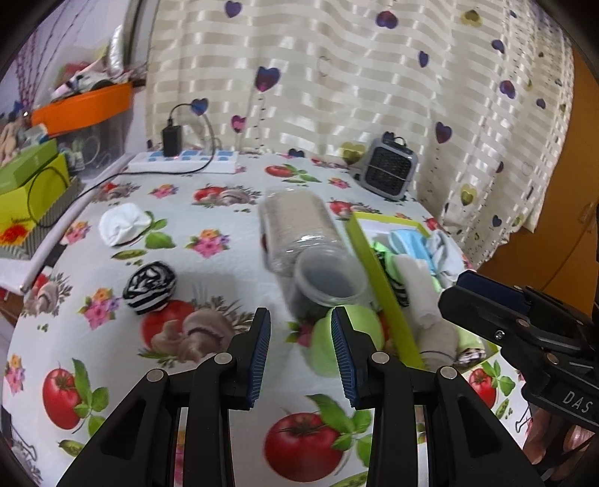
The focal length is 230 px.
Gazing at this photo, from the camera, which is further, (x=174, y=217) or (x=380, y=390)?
(x=174, y=217)

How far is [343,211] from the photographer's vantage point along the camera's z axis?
0.418 m

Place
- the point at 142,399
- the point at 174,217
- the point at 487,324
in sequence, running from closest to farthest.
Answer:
the point at 142,399
the point at 487,324
the point at 174,217

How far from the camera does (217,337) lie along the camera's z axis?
202 mm

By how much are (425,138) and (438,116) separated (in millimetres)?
88

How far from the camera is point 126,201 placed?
0.316 meters

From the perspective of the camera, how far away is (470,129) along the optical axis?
1.379 ft

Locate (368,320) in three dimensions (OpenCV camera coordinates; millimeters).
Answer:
(58, 55, 179)

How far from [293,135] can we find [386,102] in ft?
0.878

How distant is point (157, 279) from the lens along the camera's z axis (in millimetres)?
205

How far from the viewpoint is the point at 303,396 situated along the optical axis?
0.177 m

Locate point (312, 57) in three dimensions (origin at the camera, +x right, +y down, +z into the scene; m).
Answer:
(0.029, -0.434, 0.371)

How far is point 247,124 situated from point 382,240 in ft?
1.385

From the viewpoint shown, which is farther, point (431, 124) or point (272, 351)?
point (431, 124)

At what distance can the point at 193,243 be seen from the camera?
0.927ft

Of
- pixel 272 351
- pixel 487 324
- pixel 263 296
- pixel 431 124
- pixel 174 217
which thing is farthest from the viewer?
pixel 431 124

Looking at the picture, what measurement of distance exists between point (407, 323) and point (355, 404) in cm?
17.6

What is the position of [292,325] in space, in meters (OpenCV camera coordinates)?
(-0.007, 0.073, 0.230)

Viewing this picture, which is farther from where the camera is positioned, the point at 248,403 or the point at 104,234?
the point at 104,234

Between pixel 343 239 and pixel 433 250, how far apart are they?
0.142 meters

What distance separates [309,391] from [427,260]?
234 millimetres

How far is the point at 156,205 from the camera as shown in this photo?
1.063 ft

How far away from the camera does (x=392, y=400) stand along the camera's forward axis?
56 mm
